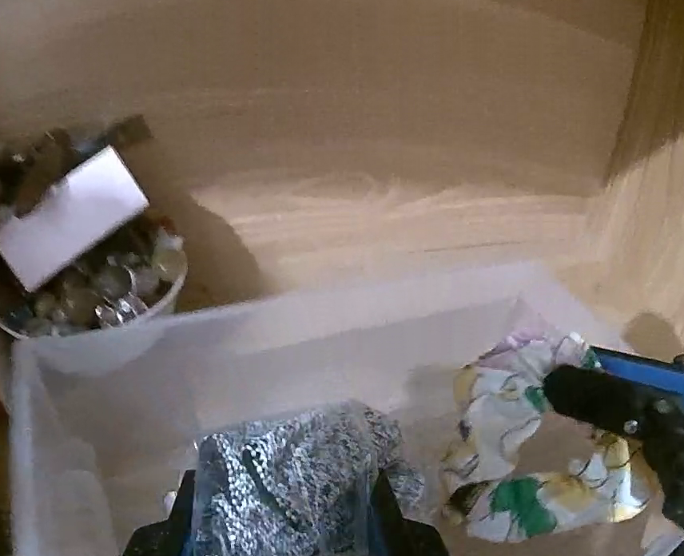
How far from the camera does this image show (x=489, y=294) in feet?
0.83

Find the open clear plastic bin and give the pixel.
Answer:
(32, 420)

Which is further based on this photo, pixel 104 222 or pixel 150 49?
pixel 150 49

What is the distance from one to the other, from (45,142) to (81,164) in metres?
0.02

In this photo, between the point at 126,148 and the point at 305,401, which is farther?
the point at 126,148

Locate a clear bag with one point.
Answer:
(288, 508)

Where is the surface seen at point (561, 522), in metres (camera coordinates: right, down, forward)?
(0.075, 0.076, 0.136)

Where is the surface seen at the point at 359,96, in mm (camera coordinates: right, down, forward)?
(13, -119, 307)

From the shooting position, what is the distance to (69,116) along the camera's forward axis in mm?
234

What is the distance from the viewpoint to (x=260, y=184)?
311mm

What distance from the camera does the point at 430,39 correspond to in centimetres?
30.2

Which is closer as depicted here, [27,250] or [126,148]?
[27,250]

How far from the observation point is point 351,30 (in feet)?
0.92

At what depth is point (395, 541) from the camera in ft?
0.27

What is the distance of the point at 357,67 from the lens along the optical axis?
11.61 inches

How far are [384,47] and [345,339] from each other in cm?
19.4

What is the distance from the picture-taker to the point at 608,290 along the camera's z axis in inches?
16.16

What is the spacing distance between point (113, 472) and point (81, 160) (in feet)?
0.47

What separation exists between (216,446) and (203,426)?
0.12 m
